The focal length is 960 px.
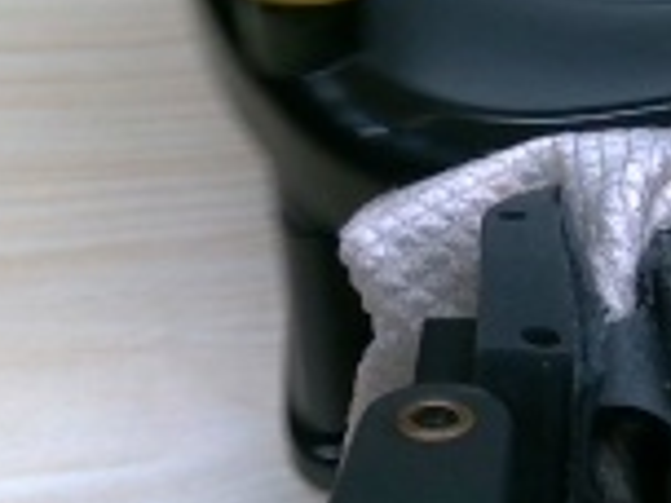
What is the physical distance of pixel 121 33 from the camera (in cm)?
29.9

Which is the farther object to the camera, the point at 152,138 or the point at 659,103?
the point at 152,138

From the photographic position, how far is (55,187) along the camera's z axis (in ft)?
0.85

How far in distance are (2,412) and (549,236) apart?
162mm

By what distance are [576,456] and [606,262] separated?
0.85 inches

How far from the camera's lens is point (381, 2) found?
143 mm

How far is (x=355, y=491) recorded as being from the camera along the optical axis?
63 mm

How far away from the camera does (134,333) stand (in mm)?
231

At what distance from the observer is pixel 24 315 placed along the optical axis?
0.24m

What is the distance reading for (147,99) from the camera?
0.28m

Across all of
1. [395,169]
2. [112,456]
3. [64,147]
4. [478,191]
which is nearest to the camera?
[478,191]

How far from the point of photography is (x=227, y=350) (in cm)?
22.7

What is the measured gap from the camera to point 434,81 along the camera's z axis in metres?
0.13

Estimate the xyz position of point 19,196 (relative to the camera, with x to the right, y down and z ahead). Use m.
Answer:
(-0.078, -0.014, 0.260)

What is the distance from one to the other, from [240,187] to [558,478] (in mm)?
191

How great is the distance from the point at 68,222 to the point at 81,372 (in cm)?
4.5

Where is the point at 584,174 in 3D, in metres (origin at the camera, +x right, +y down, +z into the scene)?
(0.025, -0.008, 0.094)

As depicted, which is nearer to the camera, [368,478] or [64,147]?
[368,478]

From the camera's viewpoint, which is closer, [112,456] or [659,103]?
[659,103]

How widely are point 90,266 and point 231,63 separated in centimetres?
11.4

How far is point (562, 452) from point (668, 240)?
0.03m

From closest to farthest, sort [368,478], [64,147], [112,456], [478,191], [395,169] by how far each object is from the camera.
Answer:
[368,478] < [478,191] < [395,169] < [112,456] < [64,147]

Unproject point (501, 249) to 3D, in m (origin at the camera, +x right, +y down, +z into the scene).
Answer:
(0.016, 0.000, 0.089)
